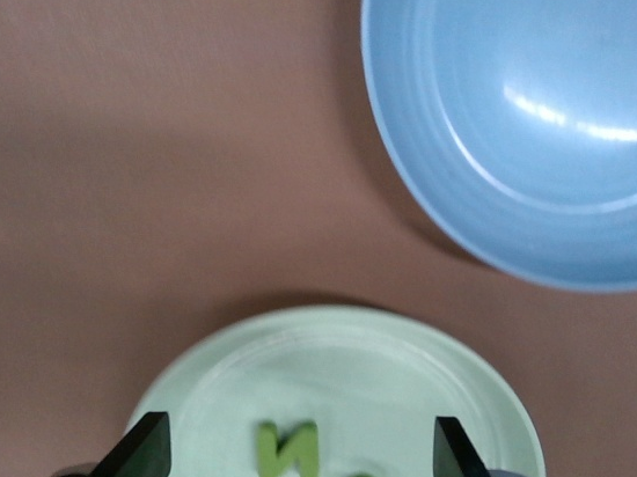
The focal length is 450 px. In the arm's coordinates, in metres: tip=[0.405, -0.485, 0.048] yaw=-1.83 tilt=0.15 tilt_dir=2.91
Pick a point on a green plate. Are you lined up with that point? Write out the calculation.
Green plate: pixel (339, 367)
Spot straight below the gripper: (308, 374)
Gap right in the image ~ 0.014 m
Gap up in the image ~ 0.004 m
Image right, in the arm's axes = (cos(yaw), sin(yaw)) = (cos(-1.83), sin(-1.83)) = (-0.256, -0.967)
Image up, in the arm's axes = (-sin(yaw), cos(yaw)) = (0.967, -0.256)
Move = gap right * image right + gap up * image up = 0.014 * (-0.256, -0.967) + 0.004 * (0.967, -0.256) = (0.000, -0.015) m
Target = tip + move = (0.405, -0.485) + (0.000, -0.015) = (0.405, -0.500) m
Distance to move = sqrt(0.000**2 + (-0.015)**2) = 0.015 m
Lined up (within 0.02 m)? 0.015 < 0.02, so yes
